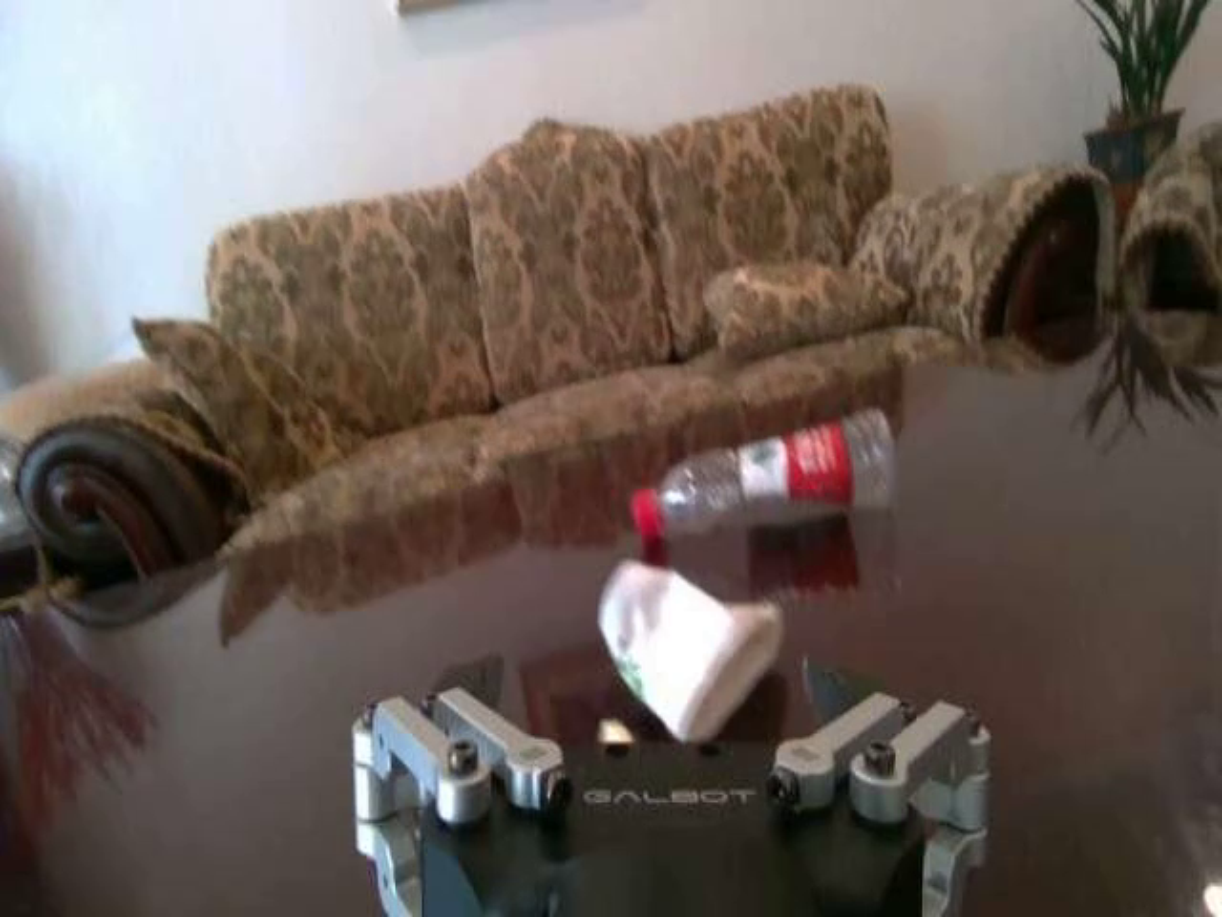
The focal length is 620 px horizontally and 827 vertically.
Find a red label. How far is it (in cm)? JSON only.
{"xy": [816, 453], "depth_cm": 51.8}
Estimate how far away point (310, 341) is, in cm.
171.3
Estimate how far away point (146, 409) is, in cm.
123.3
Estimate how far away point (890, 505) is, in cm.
52.3
